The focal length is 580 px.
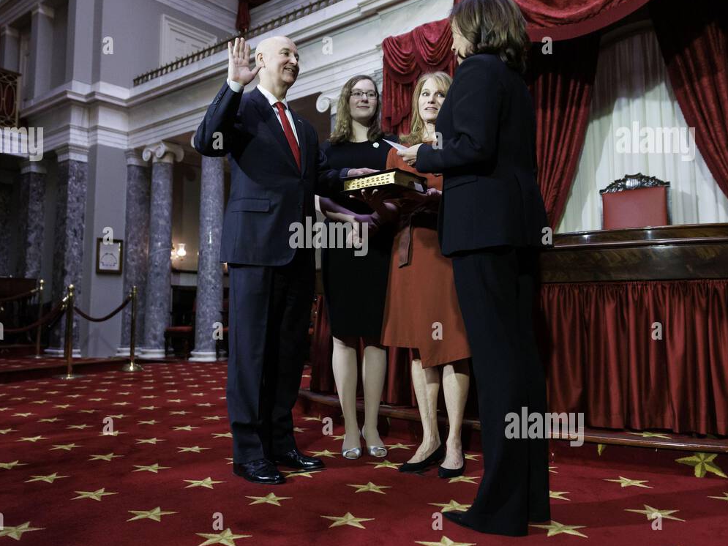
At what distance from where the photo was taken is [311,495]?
6.84 feet

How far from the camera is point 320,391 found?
400cm

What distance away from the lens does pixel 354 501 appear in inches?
79.8

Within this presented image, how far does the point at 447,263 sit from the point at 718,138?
3912 millimetres

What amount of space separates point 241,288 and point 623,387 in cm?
194

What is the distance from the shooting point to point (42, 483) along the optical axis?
2213 millimetres

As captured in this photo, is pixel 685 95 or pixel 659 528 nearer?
pixel 659 528

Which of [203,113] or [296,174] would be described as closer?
[296,174]

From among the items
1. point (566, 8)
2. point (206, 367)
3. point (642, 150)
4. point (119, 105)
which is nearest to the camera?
point (566, 8)

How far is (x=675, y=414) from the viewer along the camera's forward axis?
280 cm

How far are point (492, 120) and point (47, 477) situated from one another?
2.18 metres

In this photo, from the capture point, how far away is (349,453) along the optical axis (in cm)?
269

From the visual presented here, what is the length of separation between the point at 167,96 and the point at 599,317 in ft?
28.5

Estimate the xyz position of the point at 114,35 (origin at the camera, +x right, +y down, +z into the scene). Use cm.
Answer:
(-454, -431, 1033)

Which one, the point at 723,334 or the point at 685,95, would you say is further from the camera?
the point at 685,95

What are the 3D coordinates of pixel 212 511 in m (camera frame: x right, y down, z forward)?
(-0.50, 0.78, 1.89)

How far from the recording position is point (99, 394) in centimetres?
521

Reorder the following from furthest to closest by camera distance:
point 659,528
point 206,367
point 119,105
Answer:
point 119,105, point 206,367, point 659,528

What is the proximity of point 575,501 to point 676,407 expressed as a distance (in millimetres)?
984

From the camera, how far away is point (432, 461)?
2544 mm

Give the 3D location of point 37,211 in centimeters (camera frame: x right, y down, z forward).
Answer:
(-638, -119, 1103)

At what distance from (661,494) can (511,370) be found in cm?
105

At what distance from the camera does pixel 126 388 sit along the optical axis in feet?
18.6
